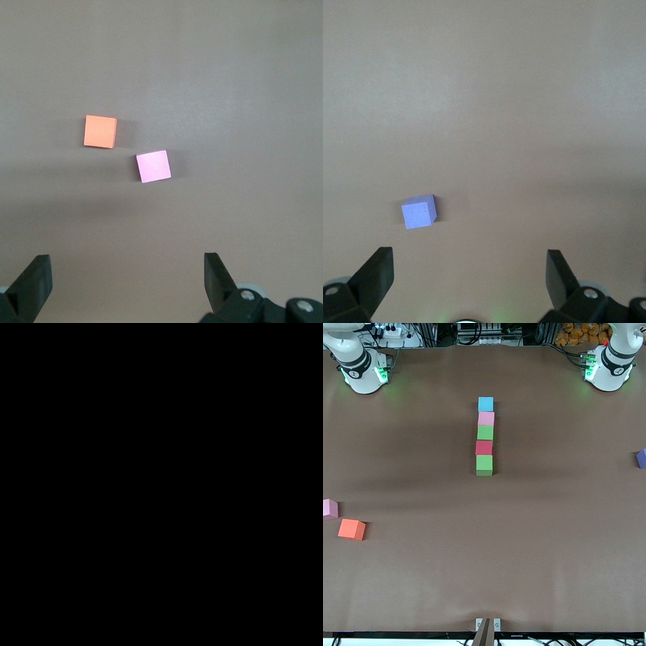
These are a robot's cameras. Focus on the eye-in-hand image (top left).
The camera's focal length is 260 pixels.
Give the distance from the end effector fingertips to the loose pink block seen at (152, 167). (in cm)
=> About 38.2 cm.
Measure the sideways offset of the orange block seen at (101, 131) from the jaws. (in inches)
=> Maybe 3.0 in to the left.
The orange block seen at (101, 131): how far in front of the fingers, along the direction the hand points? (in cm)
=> 38.0 cm forward.
